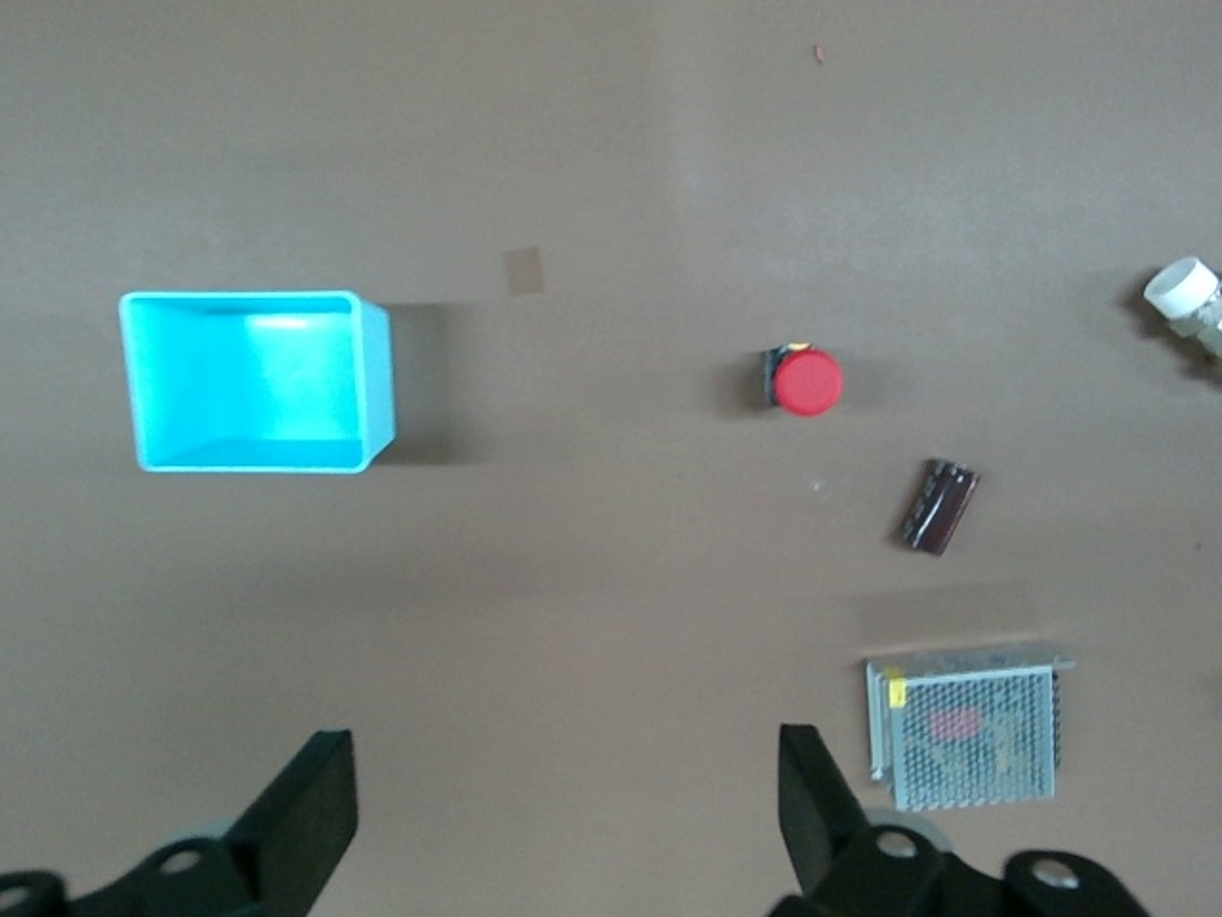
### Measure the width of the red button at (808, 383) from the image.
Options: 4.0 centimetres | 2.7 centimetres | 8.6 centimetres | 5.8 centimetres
4.0 centimetres

